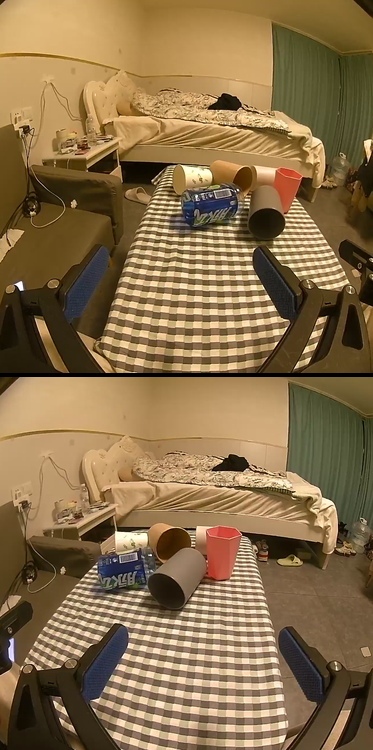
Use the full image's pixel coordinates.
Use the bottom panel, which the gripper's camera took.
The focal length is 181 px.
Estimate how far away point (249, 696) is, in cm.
17.4
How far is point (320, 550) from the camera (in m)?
1.388
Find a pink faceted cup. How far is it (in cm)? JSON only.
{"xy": [222, 553], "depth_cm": 32.6}
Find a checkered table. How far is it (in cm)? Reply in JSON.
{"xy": [190, 670], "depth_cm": 20.5}
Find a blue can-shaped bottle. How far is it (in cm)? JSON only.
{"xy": [125, 574], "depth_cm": 30.0}
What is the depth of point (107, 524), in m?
1.243
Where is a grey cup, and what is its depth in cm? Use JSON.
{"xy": [176, 577], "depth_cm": 26.0}
